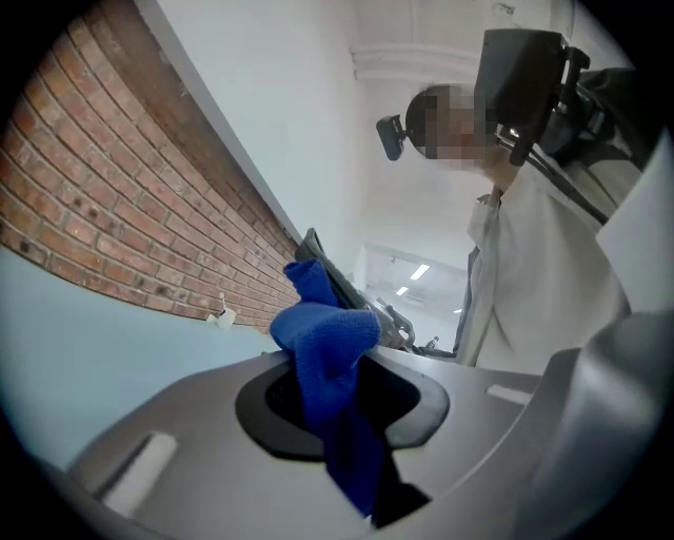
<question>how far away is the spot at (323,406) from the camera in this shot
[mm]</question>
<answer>70</answer>
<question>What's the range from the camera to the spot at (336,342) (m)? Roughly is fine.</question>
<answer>0.07</answer>
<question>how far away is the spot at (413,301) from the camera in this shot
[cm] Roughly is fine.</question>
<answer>462</answer>
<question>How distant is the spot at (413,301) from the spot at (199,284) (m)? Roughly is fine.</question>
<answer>5.14</answer>
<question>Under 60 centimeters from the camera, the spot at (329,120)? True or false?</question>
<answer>False.</answer>
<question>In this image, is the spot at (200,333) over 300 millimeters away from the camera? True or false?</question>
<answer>True.</answer>
